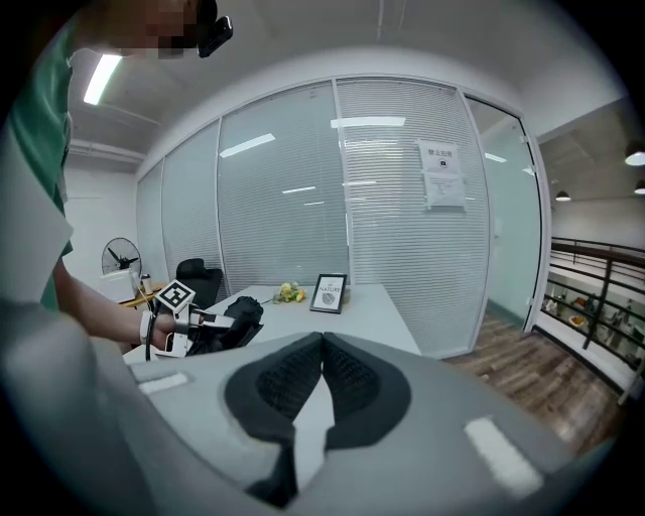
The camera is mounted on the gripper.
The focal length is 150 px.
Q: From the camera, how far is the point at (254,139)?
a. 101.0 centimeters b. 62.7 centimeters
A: a
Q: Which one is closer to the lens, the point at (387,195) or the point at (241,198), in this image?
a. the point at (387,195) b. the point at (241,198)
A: a
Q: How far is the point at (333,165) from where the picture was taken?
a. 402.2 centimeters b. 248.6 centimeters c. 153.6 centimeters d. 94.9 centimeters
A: d
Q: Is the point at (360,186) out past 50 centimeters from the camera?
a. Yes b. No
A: a
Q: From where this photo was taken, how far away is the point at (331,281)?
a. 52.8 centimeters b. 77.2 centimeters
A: b
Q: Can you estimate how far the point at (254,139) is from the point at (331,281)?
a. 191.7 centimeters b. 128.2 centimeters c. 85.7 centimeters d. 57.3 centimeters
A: b
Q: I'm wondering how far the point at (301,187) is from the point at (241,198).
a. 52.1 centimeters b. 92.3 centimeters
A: a
